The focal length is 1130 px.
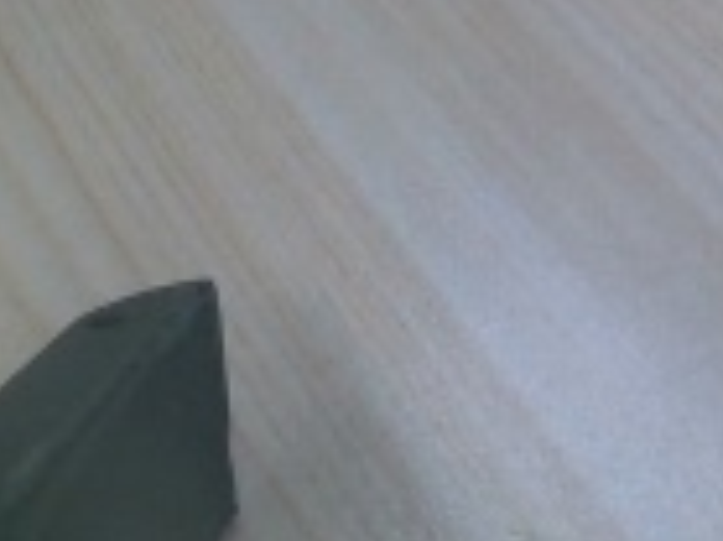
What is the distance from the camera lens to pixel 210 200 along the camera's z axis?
125 mm

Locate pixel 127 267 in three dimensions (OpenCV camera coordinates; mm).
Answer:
(-23, 0, 123)

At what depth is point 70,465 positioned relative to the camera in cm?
7.2

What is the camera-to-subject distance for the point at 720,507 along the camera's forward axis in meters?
0.100

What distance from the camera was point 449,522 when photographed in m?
0.104

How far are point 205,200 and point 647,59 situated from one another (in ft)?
0.170

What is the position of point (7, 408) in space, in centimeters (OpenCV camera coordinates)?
(-2.2, 0.9, 7.8)

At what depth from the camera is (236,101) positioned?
0.431 feet

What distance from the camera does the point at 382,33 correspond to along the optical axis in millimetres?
133

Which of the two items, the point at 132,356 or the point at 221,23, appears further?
the point at 221,23

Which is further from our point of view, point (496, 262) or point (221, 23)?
point (221, 23)

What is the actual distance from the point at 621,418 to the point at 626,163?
30 mm

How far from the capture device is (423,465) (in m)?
0.107

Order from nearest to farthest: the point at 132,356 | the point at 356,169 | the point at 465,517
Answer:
the point at 132,356
the point at 465,517
the point at 356,169

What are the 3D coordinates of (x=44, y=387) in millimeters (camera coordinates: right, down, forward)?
(-21, 8, 80)

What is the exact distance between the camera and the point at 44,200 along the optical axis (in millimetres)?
128

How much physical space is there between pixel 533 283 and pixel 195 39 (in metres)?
0.051

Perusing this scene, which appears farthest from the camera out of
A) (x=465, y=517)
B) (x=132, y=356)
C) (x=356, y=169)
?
(x=356, y=169)

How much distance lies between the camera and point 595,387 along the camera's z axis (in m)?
0.108

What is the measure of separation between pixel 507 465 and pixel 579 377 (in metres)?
0.011

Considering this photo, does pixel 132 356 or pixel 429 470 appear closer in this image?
pixel 132 356

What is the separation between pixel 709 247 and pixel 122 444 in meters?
0.064

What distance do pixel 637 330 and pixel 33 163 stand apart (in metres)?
0.068
